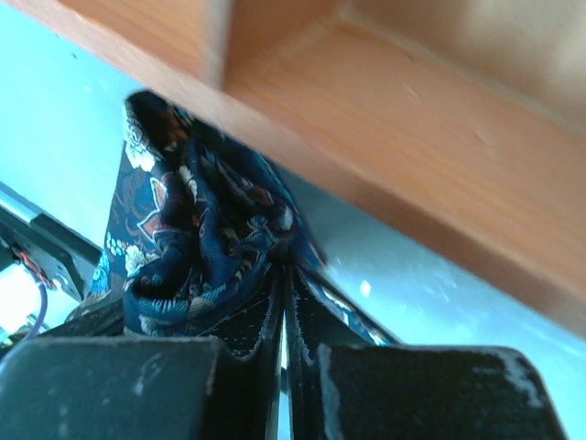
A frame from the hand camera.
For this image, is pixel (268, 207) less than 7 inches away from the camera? Yes
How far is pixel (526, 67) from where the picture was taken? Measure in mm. 69 millimeters
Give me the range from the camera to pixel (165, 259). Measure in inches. 3.7 inches
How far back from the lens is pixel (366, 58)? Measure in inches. 2.7 inches
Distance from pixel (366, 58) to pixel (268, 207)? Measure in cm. 6.3 centimeters
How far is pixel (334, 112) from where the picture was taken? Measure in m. 0.055 meters
